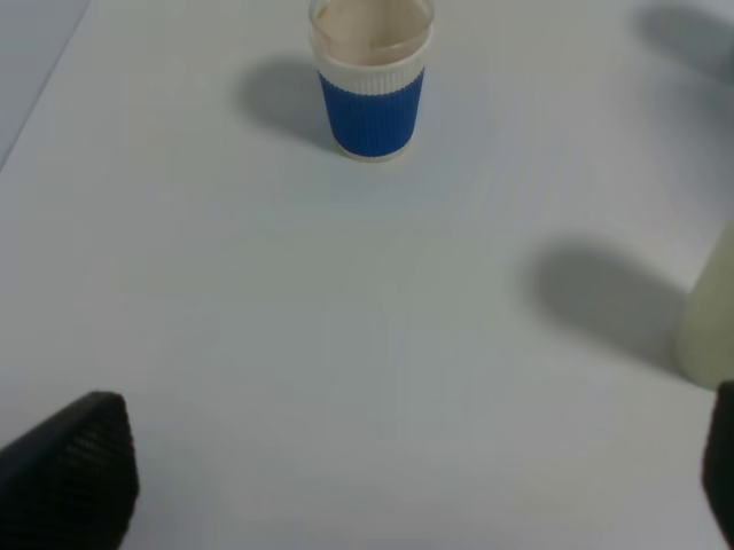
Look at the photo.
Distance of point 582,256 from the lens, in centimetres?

The camera is 40.2 cm from point 582,256.

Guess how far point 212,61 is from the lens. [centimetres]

Its depth is about 51.7 cm.

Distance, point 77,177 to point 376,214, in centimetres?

About 19.0 cm apart.

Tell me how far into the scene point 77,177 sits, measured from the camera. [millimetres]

About 442 mm.

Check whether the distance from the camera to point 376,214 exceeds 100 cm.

Nope

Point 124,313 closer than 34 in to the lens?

Yep

